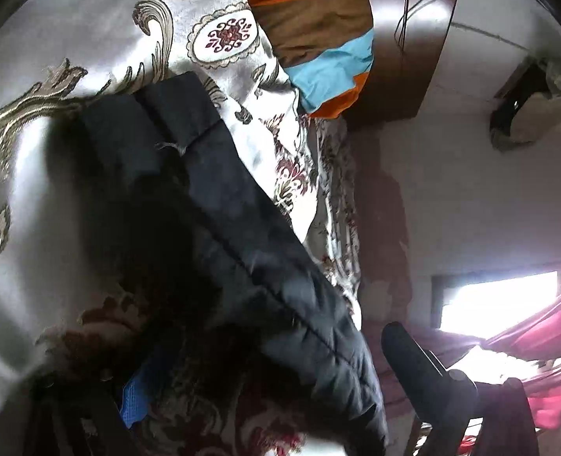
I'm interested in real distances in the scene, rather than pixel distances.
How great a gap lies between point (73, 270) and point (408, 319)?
134.2cm

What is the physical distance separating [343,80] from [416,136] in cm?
80.2

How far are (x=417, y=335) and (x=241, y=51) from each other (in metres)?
1.346

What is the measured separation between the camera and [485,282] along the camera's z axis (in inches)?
37.70

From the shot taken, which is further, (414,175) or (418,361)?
(414,175)

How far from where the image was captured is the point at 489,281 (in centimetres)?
95.0

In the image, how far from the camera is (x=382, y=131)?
1.153 m

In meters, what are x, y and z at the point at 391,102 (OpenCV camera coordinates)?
(0.498, -0.583, 0.912)

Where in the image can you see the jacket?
(227, 217)

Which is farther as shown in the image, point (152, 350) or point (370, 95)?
point (370, 95)

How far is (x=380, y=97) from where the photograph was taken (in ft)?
2.812

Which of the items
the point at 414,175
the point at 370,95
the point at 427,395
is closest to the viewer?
the point at 427,395

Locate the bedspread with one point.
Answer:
[51,178]

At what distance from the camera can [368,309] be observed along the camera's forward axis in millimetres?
1144

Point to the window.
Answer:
(501,295)

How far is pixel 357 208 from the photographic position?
3.904ft

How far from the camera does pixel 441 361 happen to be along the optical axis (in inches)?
37.69

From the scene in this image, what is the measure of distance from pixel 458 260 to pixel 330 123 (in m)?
0.947

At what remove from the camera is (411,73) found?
68.5 cm

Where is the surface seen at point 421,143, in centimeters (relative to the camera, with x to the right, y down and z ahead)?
(75.0, -47.7, 109.0)
